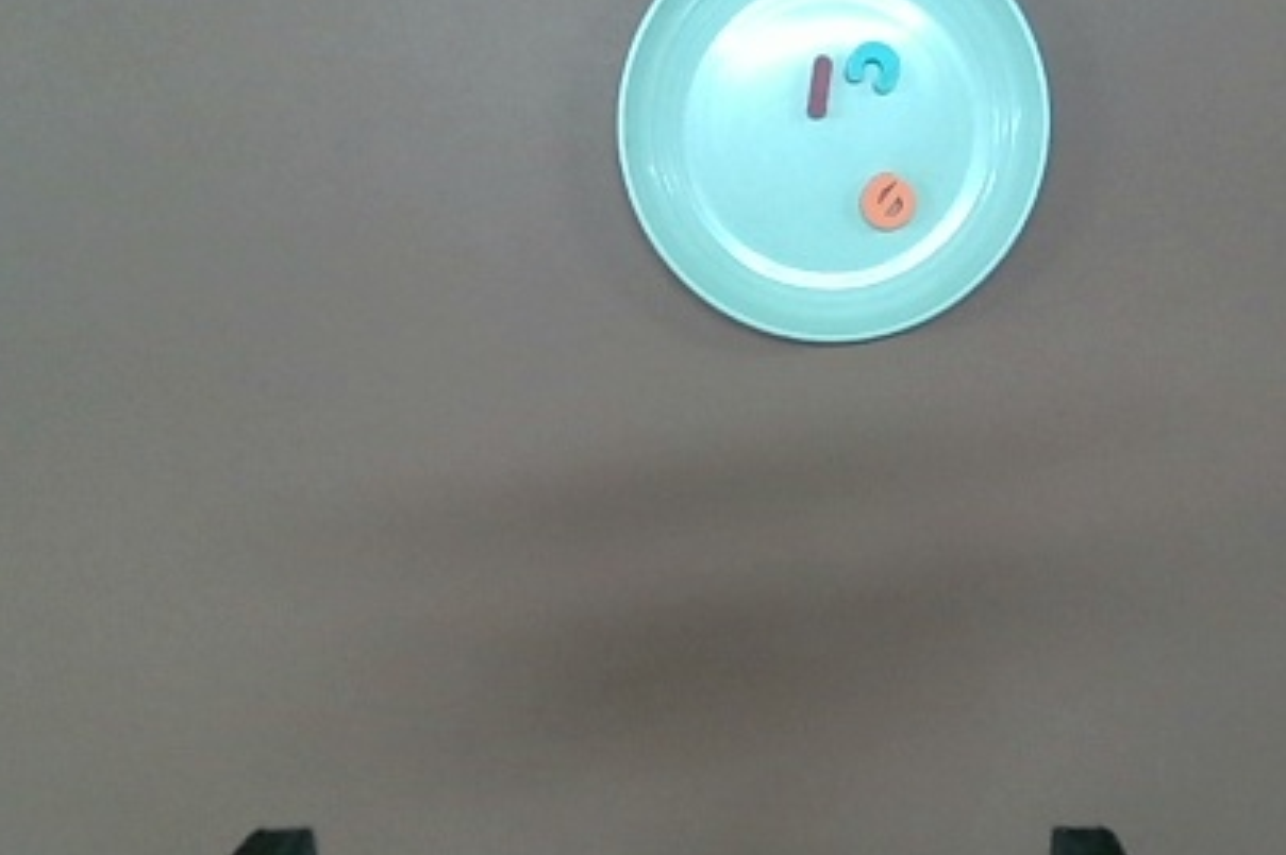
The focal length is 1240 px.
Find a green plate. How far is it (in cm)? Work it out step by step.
Pixel: (745, 183)
Edge pixels: (620, 122), (1048, 122)
Size in pixels = 1048 - 620 = 428 px
True size ≈ 19.6 cm
Depth = focal length * true size / size in pixels = 1240 * 19.6 / 428 = 56.8 cm
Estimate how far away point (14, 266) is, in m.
0.591
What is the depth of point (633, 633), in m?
0.632
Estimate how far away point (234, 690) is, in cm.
63.3
